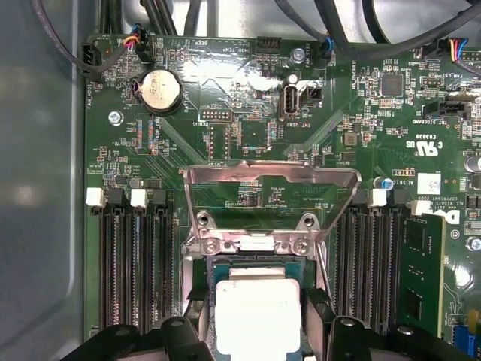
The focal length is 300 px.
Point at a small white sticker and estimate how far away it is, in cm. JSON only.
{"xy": [428, 180], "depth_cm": 16.3}
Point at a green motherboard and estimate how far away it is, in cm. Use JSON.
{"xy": [398, 119], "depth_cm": 16.2}
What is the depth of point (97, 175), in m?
0.156
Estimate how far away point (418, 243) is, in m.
0.144
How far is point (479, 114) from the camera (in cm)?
16.3
